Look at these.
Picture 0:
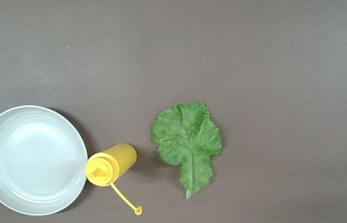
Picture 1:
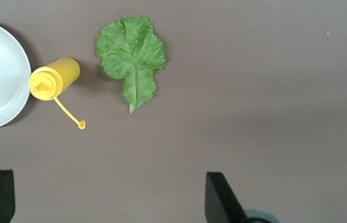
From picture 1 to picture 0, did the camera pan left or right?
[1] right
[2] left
2
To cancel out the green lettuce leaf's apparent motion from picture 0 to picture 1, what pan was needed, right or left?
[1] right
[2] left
2
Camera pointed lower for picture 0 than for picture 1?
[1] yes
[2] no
2
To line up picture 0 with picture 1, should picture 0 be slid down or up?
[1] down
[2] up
2
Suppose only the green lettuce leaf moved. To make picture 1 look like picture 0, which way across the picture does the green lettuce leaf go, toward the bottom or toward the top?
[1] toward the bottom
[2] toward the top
1
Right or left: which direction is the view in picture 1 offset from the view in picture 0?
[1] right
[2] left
1
